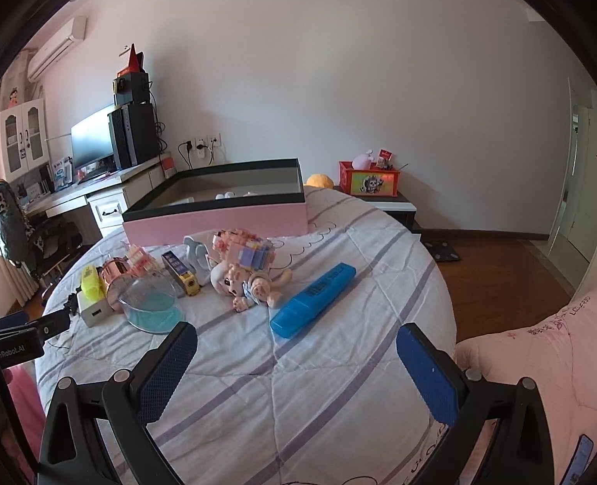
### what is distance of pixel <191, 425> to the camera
Approximately 10.7 centimetres

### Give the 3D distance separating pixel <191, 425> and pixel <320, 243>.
Approximately 23.8 centimetres

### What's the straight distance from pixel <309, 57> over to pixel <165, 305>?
Approximately 147.4 centimetres

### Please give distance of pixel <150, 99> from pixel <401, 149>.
Approximately 163.9 centimetres

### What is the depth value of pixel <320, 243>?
Approximately 29.4 centimetres

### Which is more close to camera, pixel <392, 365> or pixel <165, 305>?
Pixel <392, 365>

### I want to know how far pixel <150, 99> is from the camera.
Approximately 107.5 centimetres

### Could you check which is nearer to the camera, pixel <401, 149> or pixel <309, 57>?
Pixel <309, 57>

